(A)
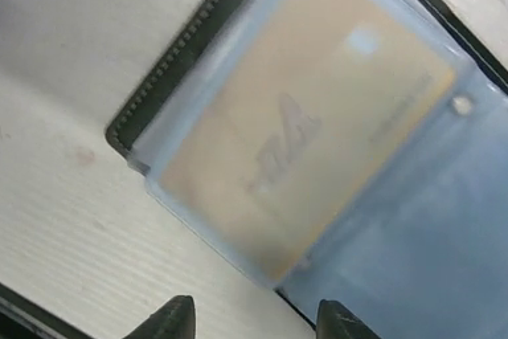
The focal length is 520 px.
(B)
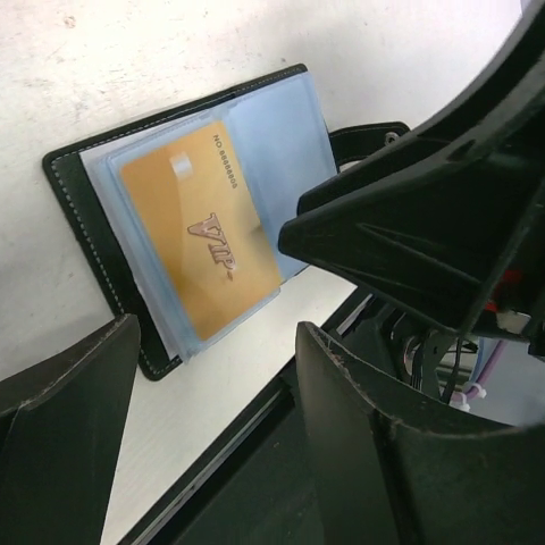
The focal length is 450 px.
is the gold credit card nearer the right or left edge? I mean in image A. right
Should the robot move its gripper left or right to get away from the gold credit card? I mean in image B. right
